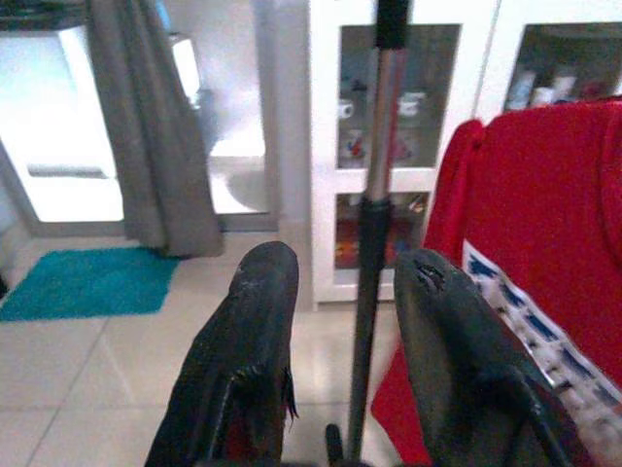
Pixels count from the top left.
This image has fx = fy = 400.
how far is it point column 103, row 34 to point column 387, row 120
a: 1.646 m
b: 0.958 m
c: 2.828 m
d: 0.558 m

b: 0.958 m

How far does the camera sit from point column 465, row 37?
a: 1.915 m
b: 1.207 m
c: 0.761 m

c: 0.761 m

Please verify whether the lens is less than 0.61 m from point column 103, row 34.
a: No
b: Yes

a: No

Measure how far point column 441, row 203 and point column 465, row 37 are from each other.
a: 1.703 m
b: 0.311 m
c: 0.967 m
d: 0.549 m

d: 0.549 m

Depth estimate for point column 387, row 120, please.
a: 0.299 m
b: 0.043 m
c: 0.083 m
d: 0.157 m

a: 0.299 m

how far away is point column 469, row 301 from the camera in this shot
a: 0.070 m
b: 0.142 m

a: 0.070 m

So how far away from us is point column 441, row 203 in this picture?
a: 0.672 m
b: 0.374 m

b: 0.374 m

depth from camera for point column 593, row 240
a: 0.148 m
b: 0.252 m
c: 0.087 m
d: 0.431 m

b: 0.252 m

